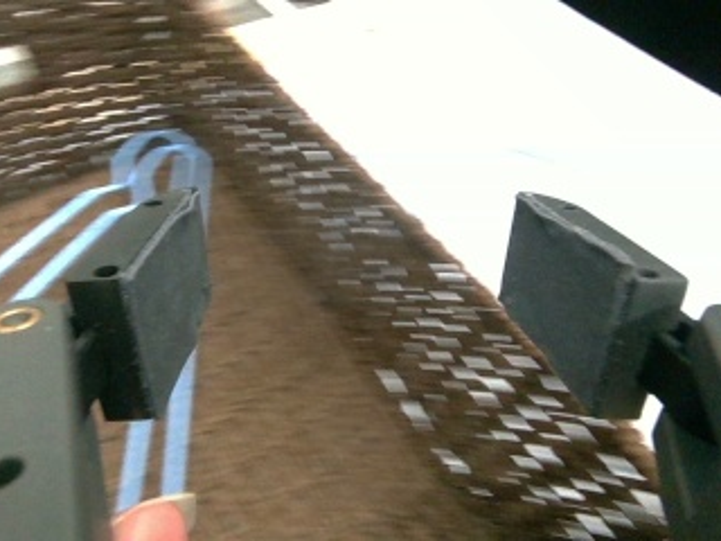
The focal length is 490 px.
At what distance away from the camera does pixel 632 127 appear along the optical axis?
49.0cm

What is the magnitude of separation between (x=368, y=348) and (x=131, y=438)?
12.7 cm

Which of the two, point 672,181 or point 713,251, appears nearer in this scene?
point 713,251

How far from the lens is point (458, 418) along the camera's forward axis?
224mm

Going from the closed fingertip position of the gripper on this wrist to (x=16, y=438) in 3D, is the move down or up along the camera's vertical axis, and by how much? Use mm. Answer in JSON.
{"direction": "down", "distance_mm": 23}

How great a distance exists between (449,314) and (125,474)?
16.6cm

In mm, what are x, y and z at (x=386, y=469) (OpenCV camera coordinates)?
(13, 101, 247)

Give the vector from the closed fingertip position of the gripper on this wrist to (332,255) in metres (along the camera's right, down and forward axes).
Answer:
(-0.013, -0.003, 0.149)

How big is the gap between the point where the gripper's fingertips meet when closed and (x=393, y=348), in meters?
0.144

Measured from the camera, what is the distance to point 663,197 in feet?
1.419

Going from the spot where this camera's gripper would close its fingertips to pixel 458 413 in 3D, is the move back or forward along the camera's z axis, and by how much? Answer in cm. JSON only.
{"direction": "forward", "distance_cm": 11.4}

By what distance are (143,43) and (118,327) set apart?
0.294 m

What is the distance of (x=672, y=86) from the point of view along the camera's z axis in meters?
0.554

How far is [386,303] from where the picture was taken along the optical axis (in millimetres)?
231

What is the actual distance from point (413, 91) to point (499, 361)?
0.339 m

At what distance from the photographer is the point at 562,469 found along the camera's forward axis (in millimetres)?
182

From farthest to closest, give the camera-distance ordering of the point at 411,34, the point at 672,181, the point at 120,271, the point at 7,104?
the point at 411,34 → the point at 672,181 → the point at 7,104 → the point at 120,271

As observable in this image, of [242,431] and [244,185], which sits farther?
[244,185]

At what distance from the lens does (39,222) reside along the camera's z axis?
0.293 meters

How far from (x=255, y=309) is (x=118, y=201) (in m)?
0.123

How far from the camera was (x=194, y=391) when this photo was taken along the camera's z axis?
0.823 ft

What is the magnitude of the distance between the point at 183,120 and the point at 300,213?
14.4 cm

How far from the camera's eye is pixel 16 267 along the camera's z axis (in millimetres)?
272

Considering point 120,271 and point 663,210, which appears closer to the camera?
point 120,271

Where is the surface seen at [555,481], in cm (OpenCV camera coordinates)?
(7.3, 7.9, 18.8)

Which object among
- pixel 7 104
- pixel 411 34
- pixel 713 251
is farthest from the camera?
pixel 411 34

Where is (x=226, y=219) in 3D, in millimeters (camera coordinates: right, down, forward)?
(-90, -34, 322)
